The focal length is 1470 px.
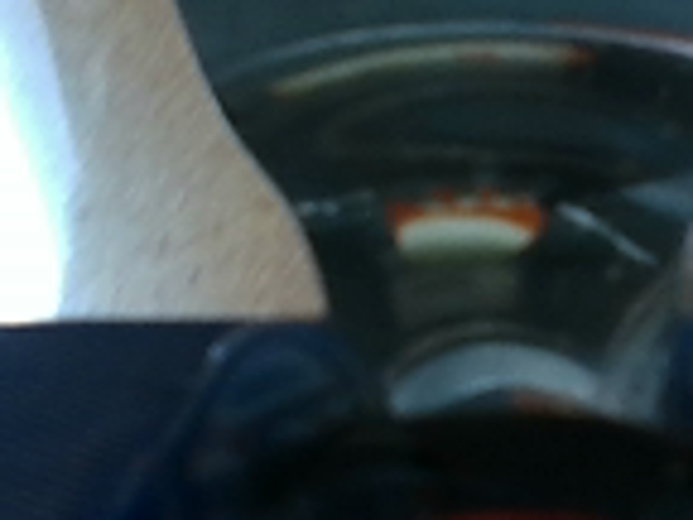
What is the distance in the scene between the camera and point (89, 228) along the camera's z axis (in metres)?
0.271

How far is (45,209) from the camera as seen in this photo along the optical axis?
0.891 ft

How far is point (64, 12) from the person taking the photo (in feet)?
0.877

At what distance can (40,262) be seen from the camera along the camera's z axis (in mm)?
273

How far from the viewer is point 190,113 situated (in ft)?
0.879

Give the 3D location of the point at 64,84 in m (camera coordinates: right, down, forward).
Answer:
(-0.052, -0.032, 0.269)

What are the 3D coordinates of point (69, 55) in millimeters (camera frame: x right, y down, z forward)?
(-51, -38, 268)

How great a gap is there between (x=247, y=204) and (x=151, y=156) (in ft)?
0.065

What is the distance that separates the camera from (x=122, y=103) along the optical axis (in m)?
0.269

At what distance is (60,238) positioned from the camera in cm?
27.2

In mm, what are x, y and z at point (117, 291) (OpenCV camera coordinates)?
(-42, 6, 272)

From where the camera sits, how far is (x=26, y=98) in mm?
270

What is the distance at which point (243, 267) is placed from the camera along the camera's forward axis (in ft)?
0.887
